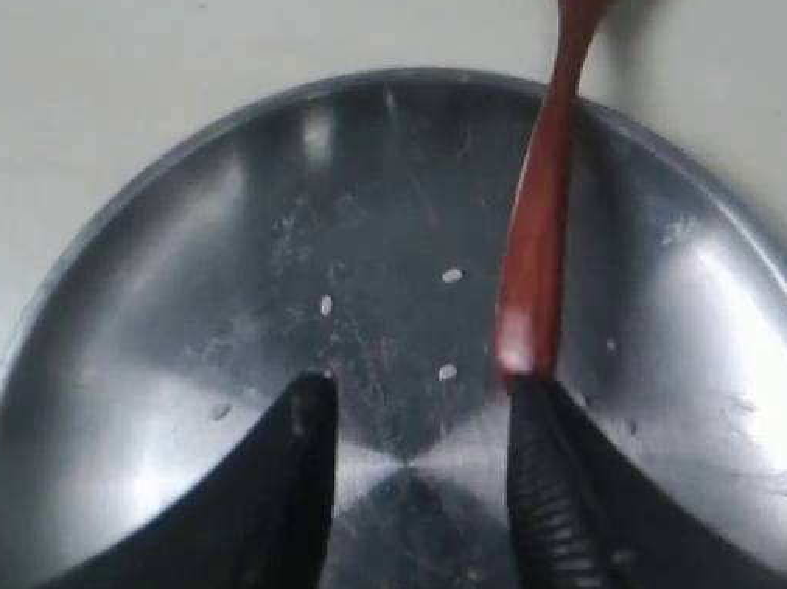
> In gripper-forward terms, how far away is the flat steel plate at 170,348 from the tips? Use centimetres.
~6.7 centimetres
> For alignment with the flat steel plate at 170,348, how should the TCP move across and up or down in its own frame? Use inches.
2.5 inches left, 0.9 inches down
